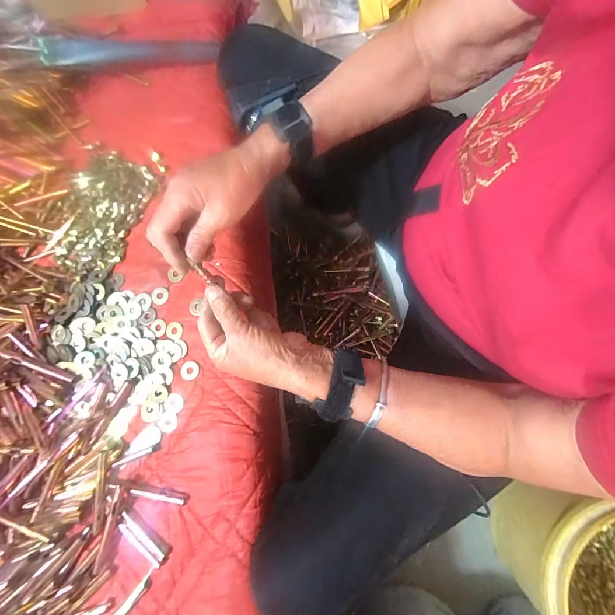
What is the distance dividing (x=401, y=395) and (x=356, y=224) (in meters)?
0.578

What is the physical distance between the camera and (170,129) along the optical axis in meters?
0.457

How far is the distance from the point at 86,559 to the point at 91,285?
30.7 centimetres

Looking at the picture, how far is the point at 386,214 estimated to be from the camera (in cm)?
79.4

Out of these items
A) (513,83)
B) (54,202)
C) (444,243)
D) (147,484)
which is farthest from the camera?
(54,202)

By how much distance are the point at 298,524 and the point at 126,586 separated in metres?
0.194

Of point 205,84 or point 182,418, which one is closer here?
point 182,418

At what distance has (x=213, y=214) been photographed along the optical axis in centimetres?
29.3

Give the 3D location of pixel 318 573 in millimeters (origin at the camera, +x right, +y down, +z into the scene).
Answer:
(9, 237, 298)

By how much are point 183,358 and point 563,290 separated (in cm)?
36.7

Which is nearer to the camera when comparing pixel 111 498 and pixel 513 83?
pixel 513 83

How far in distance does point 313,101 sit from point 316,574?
1.419ft

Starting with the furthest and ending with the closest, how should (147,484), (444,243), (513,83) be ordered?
1. (147,484)
2. (444,243)
3. (513,83)

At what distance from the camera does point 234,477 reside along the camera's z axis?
350 millimetres

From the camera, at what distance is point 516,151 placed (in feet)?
0.728

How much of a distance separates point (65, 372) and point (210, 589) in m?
0.287

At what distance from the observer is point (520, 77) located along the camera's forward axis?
0.239m

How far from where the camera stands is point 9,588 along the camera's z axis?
342 mm

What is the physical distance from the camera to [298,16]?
100.2 cm

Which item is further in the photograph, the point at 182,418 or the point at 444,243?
the point at 182,418

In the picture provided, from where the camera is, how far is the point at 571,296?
0.706 ft

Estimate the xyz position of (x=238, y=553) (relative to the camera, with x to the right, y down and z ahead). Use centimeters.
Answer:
(-7.0, 24.6, 33.2)

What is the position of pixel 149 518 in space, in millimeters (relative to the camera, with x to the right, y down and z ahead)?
(-172, 228, 356)
